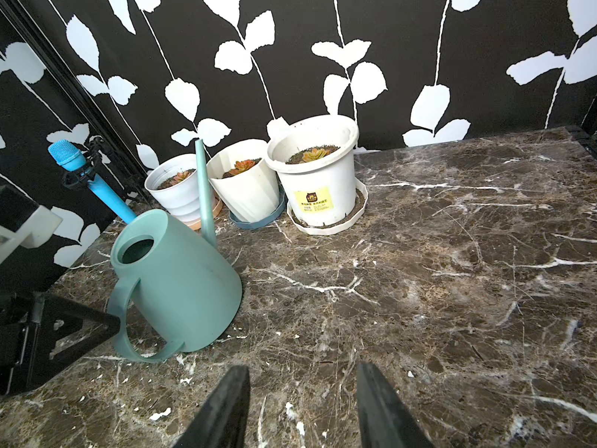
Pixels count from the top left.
What distance separates pixel (233, 240) from the camera?
A: 37.5 inches
B: 11.8 inches
C: 21.0 inches
-> C
Does pixel (585, 171) sit beyond the 10 inches mark from the camera?
A: No
B: Yes
-> B
Of pixel (536, 311) and pixel (125, 85), which one is farther from the camera?
A: pixel (536, 311)
B: pixel (125, 85)
-> B
What's the camera depth reading for pixel (441, 138)?
A: 34.6 inches
B: 23.9 inches
-> B
Order pixel (157, 246) and pixel (243, 29) by distance to the camera: which is closest?
A: pixel (243, 29)
B: pixel (157, 246)
-> B
How much distance lies between pixel (157, 246) and pixel (233, 240), point to point?
A: 9.5 inches
B: 30.8 inches
C: 17.1 inches
-> A
